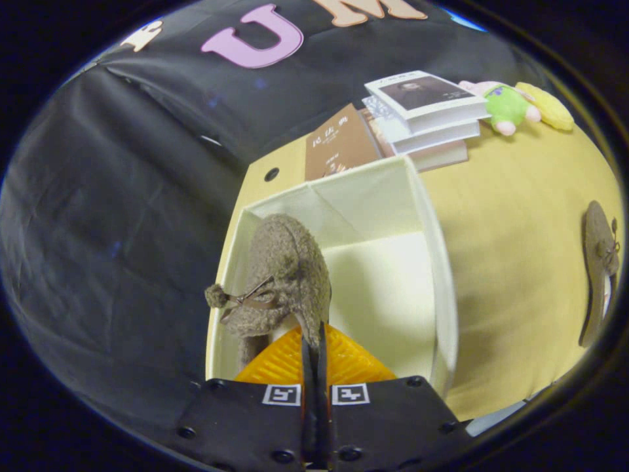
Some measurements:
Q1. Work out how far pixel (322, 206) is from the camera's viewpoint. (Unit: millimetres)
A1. Around 242 millimetres.

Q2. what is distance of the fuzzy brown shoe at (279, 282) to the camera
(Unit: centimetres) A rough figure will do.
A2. Around 13 centimetres.

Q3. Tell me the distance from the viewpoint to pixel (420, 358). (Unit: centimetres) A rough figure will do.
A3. Around 20 centimetres.

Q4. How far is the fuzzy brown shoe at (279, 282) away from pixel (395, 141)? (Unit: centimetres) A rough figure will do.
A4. Around 30 centimetres.

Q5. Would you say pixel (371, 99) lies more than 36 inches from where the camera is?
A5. No.

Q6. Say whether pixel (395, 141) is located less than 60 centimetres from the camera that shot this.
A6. Yes.

